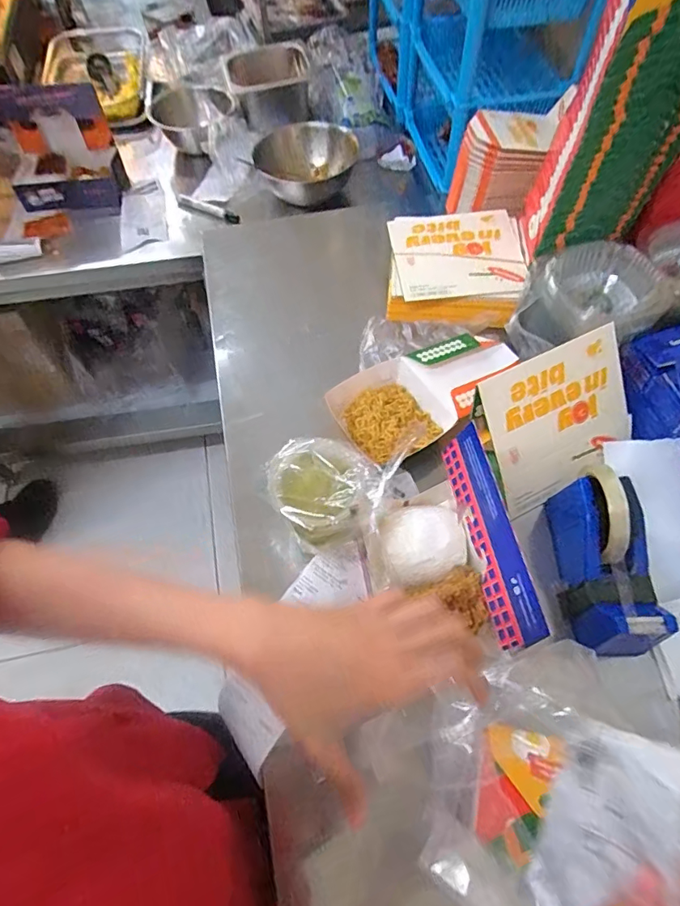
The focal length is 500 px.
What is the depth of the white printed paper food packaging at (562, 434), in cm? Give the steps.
Edge pixels: (611, 324), (511, 519)
Physical size ≈ 23.4 cm
Size in pixels = √((611 − 511)² + (519 − 324)²) = 219 px
Distance from the camera = focal length × physical size ÷ size in pixels = 500 × 23.4 ÷ 219 = 53.4 cm
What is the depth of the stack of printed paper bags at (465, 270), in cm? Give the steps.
Edge pixels: (390, 270), (527, 270)
Physical size ≈ 19.1 cm
Size in pixels = 527 − 390 = 137 px
Distance from the camera = focal length × physical size ÷ size in pixels = 500 × 19.1 ÷ 137 = 69.7 cm
